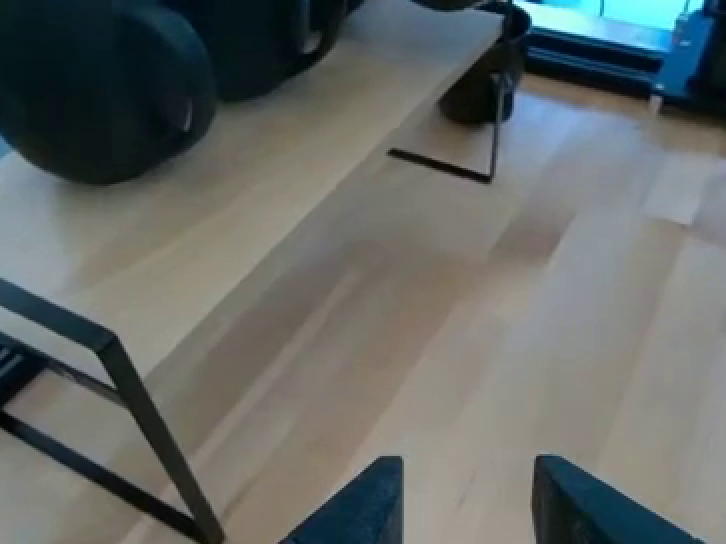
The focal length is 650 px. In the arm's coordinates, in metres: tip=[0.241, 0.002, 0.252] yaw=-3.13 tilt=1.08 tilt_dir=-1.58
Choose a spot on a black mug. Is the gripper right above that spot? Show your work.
Black mug: at (255, 31)
Spot straight below the gripper: below the image
Error right in the image ≈ -0.094 m
Error up in the image ≈ 0.328 m
Image right, in the arm's axes = (cos(yaw), sin(yaw)) = (cos(-3.13), sin(-3.13)) = (-1.000, -0.012)
Image up, in the arm's axes = (-sin(yaw), cos(yaw)) = (0.012, -1.000)
Move = error right × image right + error up × image up = -0.094 × (-1.000, -0.012) + 0.328 × (0.012, -1.000) = (0.098, -0.327) m
Goal = tip + move = (0.241, 0.002) + (0.098, -0.327) = (0.339, -0.325) m
Length of the move = √(0.098² + (-0.327)²) = 0.341 m
Lined up (within 0.02 m)? 0.341 ≥ 0.02, so no
